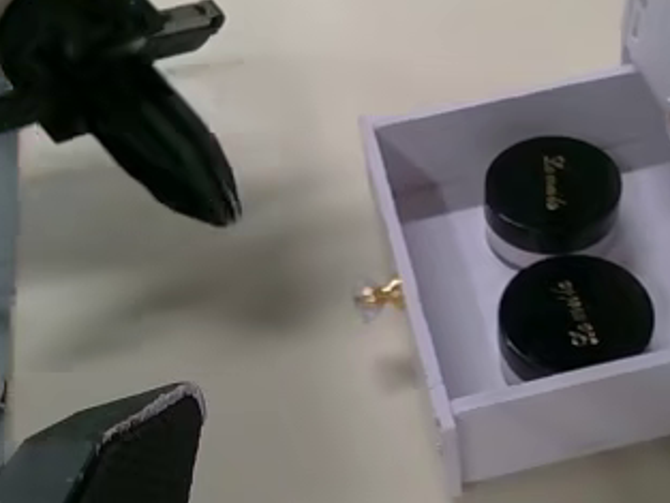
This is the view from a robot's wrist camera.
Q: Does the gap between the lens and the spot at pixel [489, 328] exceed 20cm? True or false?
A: true
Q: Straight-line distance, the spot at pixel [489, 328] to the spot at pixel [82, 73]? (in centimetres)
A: approximately 17.9cm
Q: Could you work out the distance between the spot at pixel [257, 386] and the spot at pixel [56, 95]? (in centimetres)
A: approximately 13.2cm
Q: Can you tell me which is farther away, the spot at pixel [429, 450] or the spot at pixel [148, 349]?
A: the spot at pixel [148, 349]
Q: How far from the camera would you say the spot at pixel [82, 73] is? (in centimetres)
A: approximately 32.5cm
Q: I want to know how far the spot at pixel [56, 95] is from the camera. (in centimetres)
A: approximately 32.9cm
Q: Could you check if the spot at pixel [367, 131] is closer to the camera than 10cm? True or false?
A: false
